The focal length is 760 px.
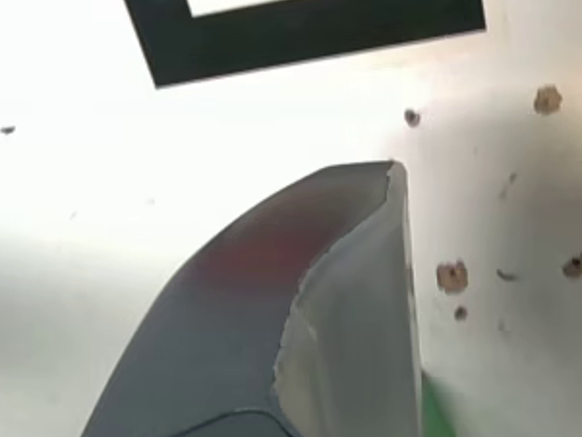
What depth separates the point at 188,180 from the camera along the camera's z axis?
0.800 feet

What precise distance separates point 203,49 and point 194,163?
3.7 cm

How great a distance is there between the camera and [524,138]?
0.212 meters

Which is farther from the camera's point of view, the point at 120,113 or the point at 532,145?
the point at 120,113

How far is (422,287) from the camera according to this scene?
0.801 ft

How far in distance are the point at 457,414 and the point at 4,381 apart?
0.174 m

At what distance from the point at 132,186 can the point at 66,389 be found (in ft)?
0.323

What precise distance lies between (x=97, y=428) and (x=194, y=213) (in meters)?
0.172

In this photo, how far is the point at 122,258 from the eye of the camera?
0.264m

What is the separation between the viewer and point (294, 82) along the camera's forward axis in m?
0.220

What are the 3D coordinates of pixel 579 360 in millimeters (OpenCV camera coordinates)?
(97, 48, 244)

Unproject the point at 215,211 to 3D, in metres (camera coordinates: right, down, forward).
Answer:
(-0.023, -0.002, 0.247)

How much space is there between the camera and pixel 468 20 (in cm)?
20.0

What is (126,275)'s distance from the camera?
26.7 centimetres

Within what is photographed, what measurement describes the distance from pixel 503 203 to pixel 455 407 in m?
0.083

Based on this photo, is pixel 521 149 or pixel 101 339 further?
pixel 101 339

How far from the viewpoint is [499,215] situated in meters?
0.225

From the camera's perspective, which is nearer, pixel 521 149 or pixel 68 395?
pixel 521 149

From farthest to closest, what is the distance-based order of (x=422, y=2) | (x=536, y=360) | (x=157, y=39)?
1. (x=536, y=360)
2. (x=157, y=39)
3. (x=422, y=2)

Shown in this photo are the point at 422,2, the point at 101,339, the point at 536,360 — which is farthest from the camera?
the point at 101,339

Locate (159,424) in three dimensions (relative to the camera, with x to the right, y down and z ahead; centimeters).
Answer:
(-1.3, 2.1, 7.7)

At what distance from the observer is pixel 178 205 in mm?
249
